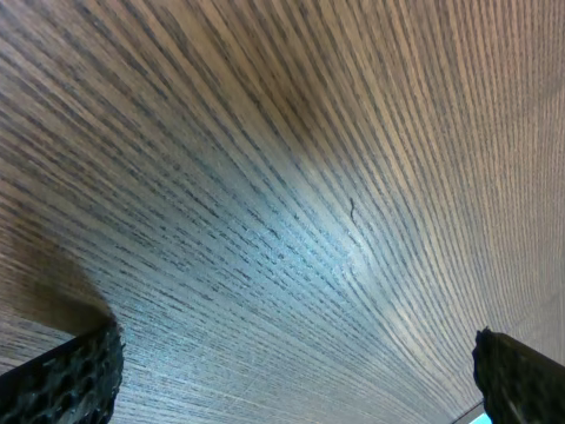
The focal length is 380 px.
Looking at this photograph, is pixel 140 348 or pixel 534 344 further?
pixel 534 344

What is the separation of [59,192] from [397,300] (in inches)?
4.78

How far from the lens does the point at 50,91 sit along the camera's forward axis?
66 mm

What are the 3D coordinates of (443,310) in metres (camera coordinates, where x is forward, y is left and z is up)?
(0.171, -0.074, -0.045)

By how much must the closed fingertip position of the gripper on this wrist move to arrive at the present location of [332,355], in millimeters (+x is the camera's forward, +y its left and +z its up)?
(56, -15, -23)

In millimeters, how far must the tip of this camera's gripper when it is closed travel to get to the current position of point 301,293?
29

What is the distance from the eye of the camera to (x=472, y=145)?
0.384 ft

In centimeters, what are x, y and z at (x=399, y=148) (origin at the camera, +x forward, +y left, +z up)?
(10.5, -3.3, 1.8)

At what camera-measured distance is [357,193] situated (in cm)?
10.8

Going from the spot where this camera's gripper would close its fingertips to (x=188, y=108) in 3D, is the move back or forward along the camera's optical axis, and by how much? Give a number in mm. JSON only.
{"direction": "back", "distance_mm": 18}

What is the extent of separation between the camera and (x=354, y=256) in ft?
0.403

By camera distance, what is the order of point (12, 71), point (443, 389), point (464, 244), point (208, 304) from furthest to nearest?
1. point (443, 389)
2. point (464, 244)
3. point (208, 304)
4. point (12, 71)

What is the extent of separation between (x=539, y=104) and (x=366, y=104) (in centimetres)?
7.0

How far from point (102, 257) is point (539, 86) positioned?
0.134 meters

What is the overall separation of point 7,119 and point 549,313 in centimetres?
29.6

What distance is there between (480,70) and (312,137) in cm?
5.3

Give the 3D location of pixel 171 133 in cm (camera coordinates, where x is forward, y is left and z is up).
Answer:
(7.8, 2.2, 1.6)

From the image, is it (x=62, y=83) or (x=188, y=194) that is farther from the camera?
(x=188, y=194)

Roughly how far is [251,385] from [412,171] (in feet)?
0.311

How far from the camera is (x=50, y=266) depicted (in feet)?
0.274

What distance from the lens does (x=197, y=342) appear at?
0.377 ft

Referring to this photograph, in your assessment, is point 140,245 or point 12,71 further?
point 140,245

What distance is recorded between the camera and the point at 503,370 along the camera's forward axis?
84mm

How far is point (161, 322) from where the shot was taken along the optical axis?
10.5 centimetres

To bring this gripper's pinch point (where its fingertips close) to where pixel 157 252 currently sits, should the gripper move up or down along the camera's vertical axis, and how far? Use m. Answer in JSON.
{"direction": "up", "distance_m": 0.025}

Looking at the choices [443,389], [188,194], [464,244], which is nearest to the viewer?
[188,194]

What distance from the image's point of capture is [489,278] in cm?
17.3
